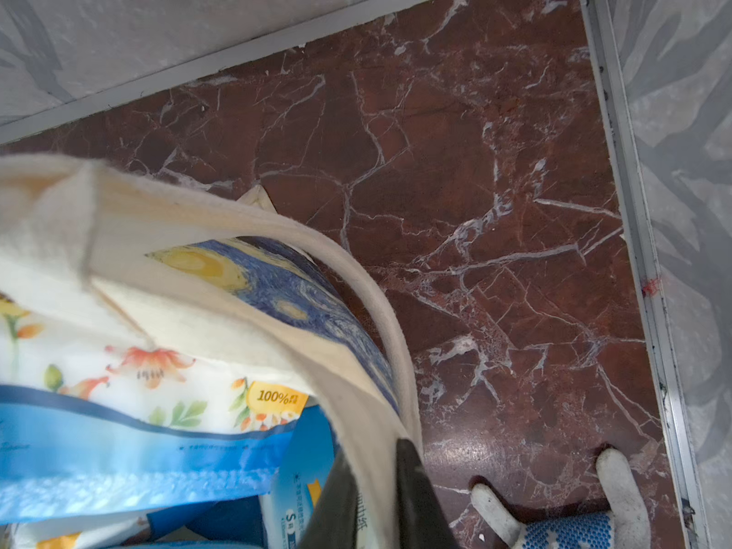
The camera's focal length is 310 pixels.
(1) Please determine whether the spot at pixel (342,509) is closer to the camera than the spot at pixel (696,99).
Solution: Yes.
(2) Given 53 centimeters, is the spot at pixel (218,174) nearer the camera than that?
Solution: Yes.
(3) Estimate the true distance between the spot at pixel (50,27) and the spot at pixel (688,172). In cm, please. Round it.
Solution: 62
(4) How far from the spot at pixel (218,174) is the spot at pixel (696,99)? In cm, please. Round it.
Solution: 47
